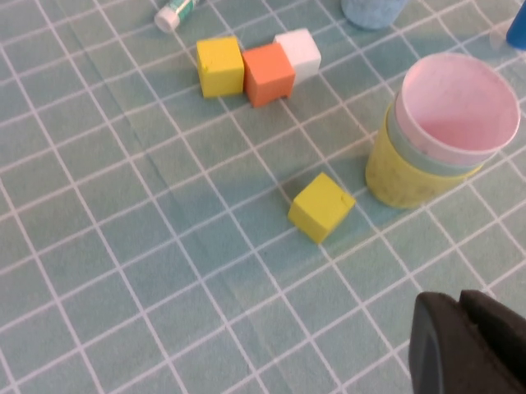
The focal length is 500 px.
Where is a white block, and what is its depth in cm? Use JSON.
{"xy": [298, 44], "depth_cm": 43.7}
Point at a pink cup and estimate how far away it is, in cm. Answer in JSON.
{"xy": [457, 110], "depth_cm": 36.6}
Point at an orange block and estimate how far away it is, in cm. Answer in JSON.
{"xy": [269, 70], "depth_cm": 41.4}
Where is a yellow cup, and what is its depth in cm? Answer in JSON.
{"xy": [403, 186], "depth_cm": 36.7}
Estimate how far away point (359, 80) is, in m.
0.464
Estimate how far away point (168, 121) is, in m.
0.427
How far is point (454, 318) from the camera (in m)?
0.098
